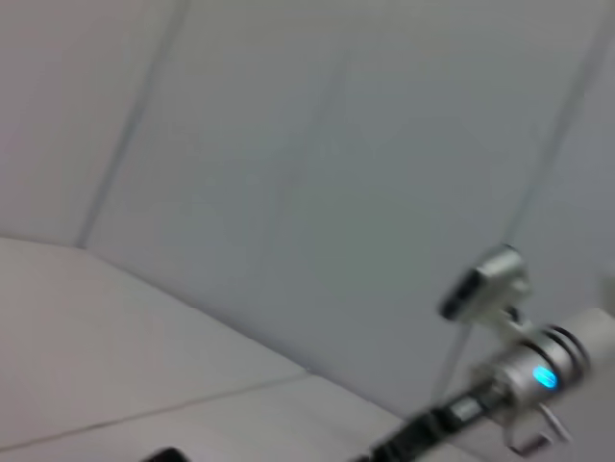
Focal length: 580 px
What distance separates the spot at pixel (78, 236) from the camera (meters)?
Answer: Depth: 1.176 meters.
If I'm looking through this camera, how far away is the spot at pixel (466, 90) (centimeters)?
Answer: Somewhere near 92.2 centimeters.
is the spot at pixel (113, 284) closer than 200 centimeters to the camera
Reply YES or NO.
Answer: YES
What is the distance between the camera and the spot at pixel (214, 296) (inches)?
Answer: I'd say 42.2 inches.
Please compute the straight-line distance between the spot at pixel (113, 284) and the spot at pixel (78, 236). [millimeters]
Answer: Looks like 218 millimeters.
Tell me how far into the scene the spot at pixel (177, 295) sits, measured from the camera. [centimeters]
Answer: 109.8 centimeters or so.
